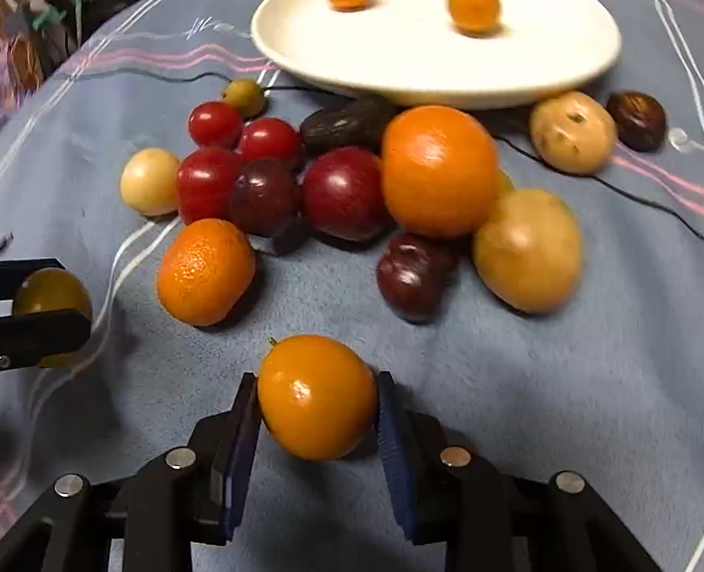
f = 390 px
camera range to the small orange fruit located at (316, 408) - 4.0 in
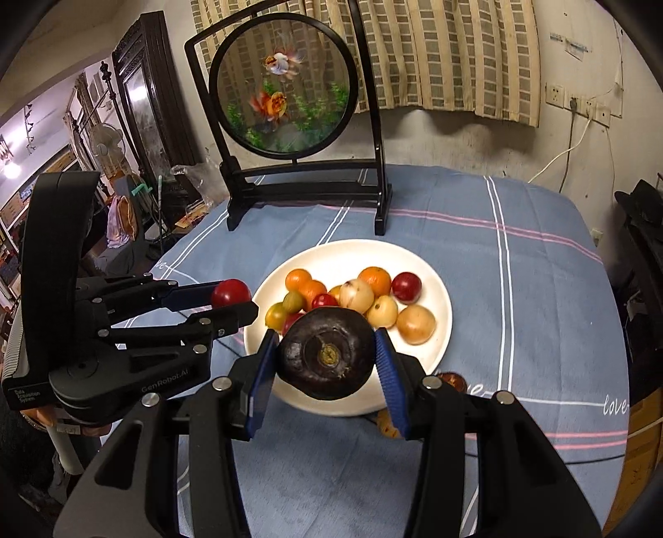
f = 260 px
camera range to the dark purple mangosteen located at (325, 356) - 4.3 in
